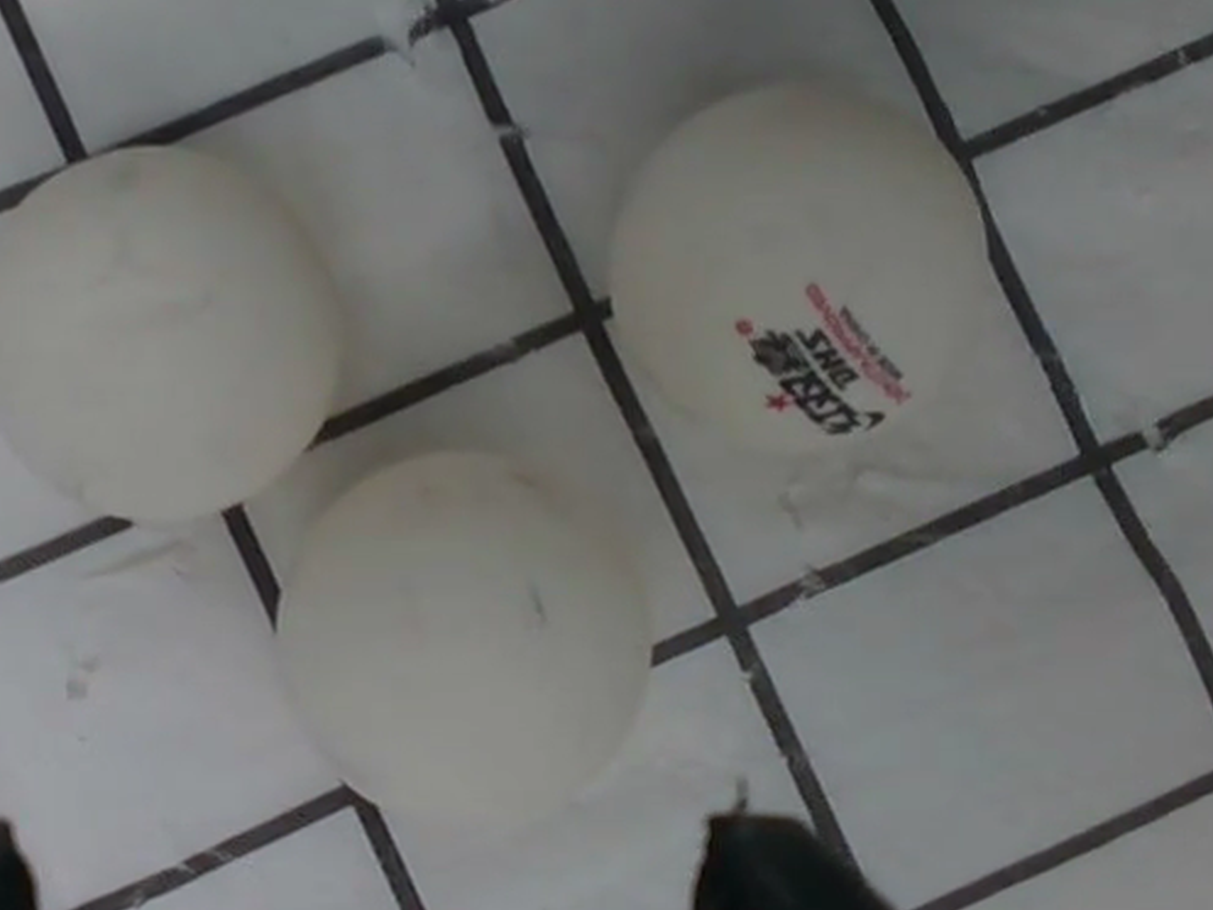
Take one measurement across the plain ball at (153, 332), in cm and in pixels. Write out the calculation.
Actual span ≈ 3.8 cm
Edge pixels: (72, 169), (238, 502)
Span in the image = √((238 - 72)² + (502 - 169)²) = 372 px
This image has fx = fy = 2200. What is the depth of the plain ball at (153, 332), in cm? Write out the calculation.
Distance = focal length · actual span / span in the image = 2200 · 3.8 / 372 = 22.5 cm
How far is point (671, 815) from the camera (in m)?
0.256
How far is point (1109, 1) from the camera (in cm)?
26.8
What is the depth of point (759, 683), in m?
0.258
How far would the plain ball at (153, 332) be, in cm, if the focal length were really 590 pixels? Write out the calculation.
Distance = focal length · actual span / span in the image = 590 · 3.8 / 372 = 6.0 cm
